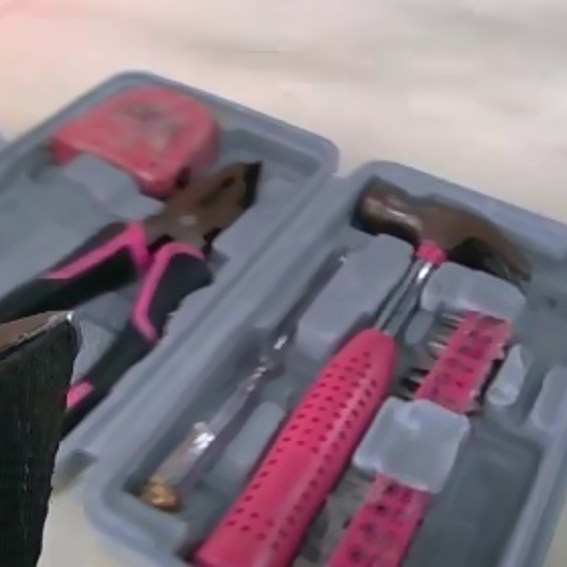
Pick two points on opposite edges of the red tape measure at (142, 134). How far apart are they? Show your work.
True size: about 5.9 cm
Edge pixels: (84, 113), (210, 159)
Size in pixels = sqrt((210 - 84)^2 + (159 - 113)^2) = 134 px
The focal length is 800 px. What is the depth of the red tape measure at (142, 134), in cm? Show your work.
Depth = focal length * true size / size in pixels = 800 * 5.9 / 134 = 35.2 cm
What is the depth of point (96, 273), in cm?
28.2
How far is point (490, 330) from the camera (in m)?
0.282
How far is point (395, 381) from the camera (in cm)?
27.1
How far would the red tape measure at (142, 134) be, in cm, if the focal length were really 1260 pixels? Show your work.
Depth = focal length * true size / size in pixels = 1260 * 5.9 / 134 = 55.5 cm
